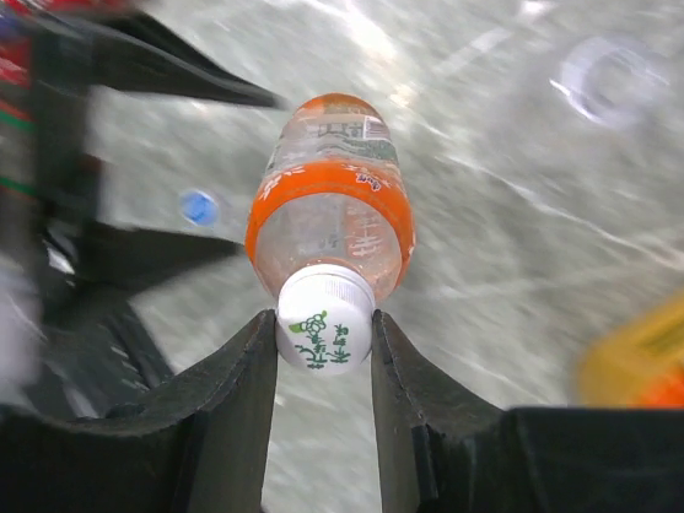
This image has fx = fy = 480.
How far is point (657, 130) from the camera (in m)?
0.366
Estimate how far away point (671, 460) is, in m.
0.031
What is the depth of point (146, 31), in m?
0.220
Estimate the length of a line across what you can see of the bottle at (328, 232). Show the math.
True size ≈ 6.2 cm
Opposite edges: (254, 204), (408, 263)
Apparent size = sqrt((408 - 254)^2 + (263 - 204)^2) = 165 px
